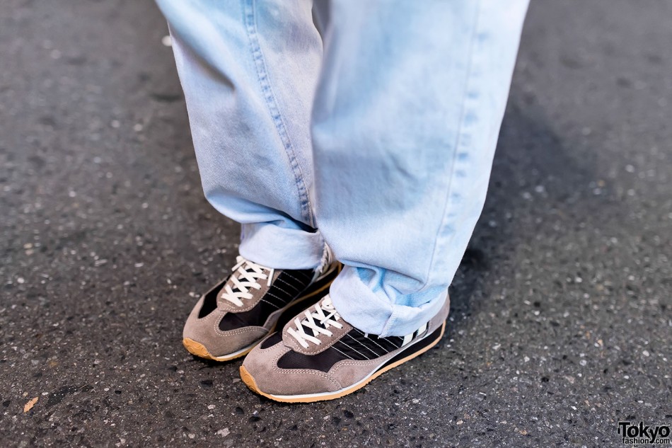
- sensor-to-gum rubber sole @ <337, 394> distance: 107.4 centimetres
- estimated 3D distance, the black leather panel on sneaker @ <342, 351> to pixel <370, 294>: 8.8 centimetres
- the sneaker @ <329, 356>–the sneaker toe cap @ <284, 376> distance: 5.7 centimetres
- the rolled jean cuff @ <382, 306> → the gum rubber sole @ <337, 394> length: 12.6 centimetres
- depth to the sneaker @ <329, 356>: 106.8 centimetres
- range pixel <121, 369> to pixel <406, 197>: 41.8 centimetres
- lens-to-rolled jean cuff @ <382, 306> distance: 102.9 centimetres
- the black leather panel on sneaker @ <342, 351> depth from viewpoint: 107.1 centimetres
